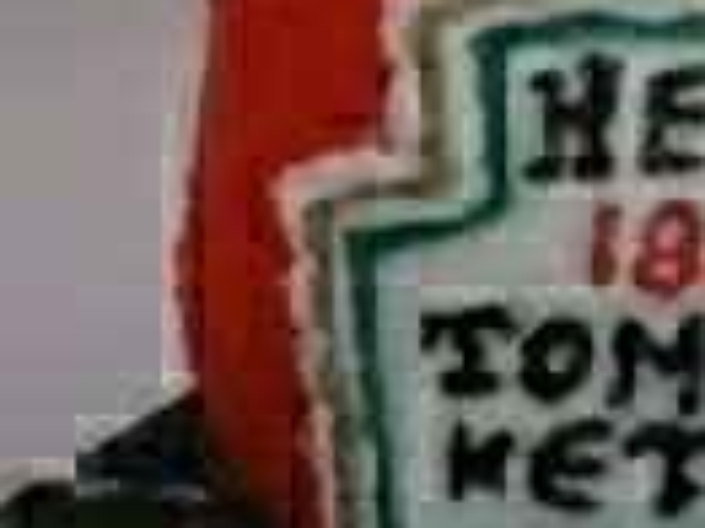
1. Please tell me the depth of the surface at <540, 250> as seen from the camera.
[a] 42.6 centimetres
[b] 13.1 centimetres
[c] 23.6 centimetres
[b]
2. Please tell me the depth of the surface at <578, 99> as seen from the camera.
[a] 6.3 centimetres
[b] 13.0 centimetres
[b]
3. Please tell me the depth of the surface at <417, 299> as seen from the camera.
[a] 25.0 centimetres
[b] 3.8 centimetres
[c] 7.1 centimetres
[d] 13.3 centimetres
[d]
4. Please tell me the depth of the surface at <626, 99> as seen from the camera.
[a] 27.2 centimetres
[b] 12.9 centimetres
[b]
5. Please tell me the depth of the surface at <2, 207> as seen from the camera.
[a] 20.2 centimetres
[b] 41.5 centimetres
[b]
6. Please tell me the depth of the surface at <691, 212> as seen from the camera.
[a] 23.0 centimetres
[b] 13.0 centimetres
[b]
